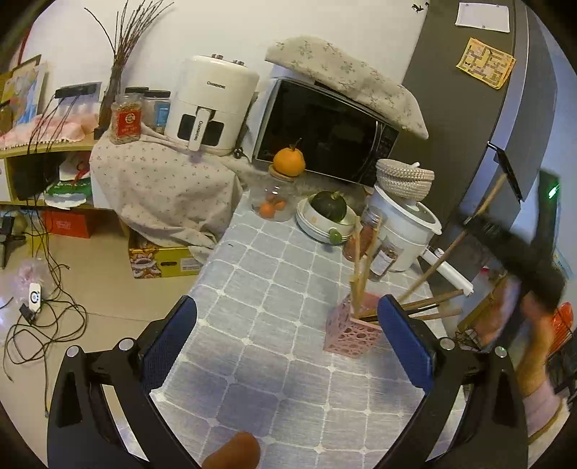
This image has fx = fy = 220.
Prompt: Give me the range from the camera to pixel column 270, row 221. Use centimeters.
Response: 59.1 cm

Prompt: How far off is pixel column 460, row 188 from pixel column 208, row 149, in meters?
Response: 0.835 m

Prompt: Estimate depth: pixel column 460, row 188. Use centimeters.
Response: 58.9 cm

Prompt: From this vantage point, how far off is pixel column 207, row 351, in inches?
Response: 10.7 in

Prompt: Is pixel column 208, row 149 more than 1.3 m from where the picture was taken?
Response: No

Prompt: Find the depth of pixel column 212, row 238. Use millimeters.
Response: 698 mm

